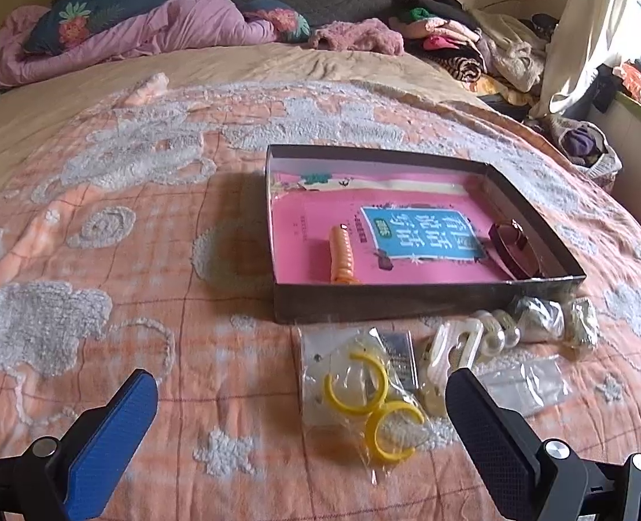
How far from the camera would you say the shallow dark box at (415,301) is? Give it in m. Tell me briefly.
The shallow dark box at (415,301) appears at a camera distance of 0.26 metres.
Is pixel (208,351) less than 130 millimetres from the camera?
no
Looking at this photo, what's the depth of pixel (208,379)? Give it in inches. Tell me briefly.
Looking through the camera, pixel (208,379) is about 8 inches away.
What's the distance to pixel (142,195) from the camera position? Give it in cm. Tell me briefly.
Pixel (142,195) has a depth from the camera of 36 centimetres.
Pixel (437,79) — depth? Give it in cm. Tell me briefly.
Seen from the camera, pixel (437,79) lies at a depth of 107 centimetres.
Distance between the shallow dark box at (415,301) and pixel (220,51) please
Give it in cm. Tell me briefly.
The 3D distance between the shallow dark box at (415,301) and pixel (220,51) comes to 129 centimetres.
